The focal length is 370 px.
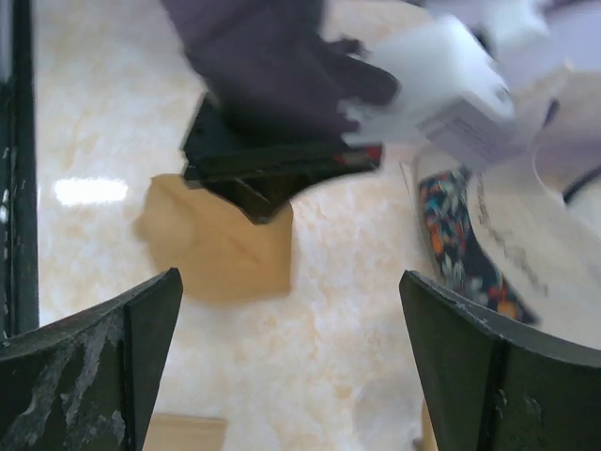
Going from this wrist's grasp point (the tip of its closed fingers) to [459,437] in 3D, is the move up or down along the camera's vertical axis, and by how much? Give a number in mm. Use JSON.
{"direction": "down", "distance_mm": 36}

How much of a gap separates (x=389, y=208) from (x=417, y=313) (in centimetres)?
41.4

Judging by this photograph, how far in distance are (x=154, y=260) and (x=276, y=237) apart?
128mm

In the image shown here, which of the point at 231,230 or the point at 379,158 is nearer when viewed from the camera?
the point at 379,158

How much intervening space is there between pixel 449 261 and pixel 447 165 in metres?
0.130

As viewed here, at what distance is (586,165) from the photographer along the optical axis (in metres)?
0.471

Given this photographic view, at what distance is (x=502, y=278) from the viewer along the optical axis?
0.380 meters

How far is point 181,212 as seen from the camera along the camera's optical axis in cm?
38.4

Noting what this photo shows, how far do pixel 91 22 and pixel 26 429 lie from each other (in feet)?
1.632

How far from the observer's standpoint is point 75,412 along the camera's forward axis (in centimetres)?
7.8

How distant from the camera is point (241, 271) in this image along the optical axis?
0.396m

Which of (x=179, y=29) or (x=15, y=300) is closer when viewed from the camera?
(x=179, y=29)

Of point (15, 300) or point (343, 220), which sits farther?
point (343, 220)

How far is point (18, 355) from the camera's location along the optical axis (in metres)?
0.067

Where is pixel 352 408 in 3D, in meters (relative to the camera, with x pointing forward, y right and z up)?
(0.403, 0.058, -0.198)

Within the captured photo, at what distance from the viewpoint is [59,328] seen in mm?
87

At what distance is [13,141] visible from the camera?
0.347m

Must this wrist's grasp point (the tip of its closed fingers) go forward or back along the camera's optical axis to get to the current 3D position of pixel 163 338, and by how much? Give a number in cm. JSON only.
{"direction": "back", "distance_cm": 2.0}

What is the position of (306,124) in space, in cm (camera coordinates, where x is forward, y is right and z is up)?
(16.0, 0.3, 4.5)

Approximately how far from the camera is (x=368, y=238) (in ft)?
1.628

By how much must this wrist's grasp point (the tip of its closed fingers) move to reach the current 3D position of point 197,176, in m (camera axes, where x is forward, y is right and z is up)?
(0.032, -0.047, 0.046)

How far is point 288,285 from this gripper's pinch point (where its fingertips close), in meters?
0.275

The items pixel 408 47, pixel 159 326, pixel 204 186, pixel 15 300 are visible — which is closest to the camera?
pixel 159 326

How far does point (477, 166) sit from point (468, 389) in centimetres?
11.3

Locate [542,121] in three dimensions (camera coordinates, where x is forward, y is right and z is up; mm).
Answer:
(338, 225, 99)

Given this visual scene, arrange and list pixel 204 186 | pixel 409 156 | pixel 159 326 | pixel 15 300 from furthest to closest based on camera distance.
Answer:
1. pixel 409 156
2. pixel 15 300
3. pixel 204 186
4. pixel 159 326

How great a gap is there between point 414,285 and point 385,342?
343 millimetres
